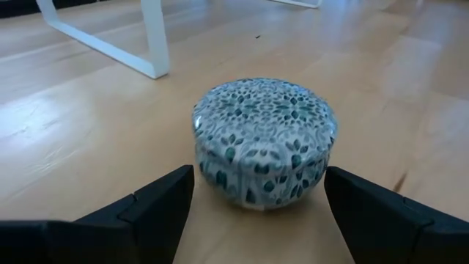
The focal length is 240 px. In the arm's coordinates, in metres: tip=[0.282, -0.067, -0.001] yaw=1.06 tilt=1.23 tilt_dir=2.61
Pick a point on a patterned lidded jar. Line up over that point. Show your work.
Patterned lidded jar: at (264, 141)
Spot straight below the gripper: (258, 175)
Error right in the picture ≈ -0.001 m
Error up in the picture ≈ -0.008 m (measured parallel to the ground, though from here the point appears above the landing spot)
Picture right, in the arm's axes = (cos(yaw), sin(yaw)) = (cos(1.06), sin(1.06)) = (0.489, 0.872)
Picture up, in the arm's axes = (-sin(yaw), cos(yaw)) = (-0.872, 0.489)
Move = error right · picture right + error up · picture up = -0.001 · (0.489, 0.872) + (-0.008) · (-0.872, 0.489) = (0.006, -0.005) m
Goal = tip + move = (0.282, -0.067) + (0.006, -0.005) = (0.288, -0.072) m
Distance to move = √(0.006² + (-0.005)²) = 0.008 m
Lined up before the move (within 0.02 m)? 0.008 < 0.02, so yes
